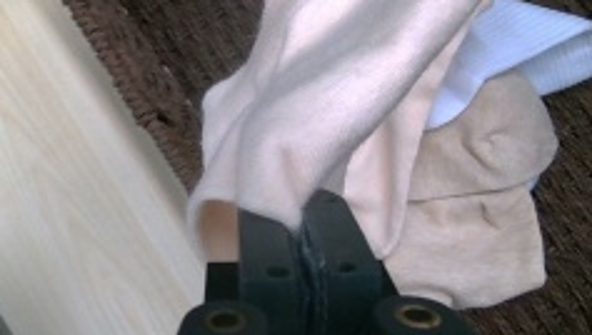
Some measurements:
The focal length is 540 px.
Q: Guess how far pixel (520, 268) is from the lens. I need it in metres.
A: About 0.295 metres.
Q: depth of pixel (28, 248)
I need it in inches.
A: About 12.9 inches.
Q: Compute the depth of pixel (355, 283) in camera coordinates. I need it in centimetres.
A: About 7.9 centimetres.
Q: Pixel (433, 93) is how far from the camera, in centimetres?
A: About 28.4 centimetres.
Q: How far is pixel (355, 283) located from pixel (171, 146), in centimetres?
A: About 15.7 centimetres.
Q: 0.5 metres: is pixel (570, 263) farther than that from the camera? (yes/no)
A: No.
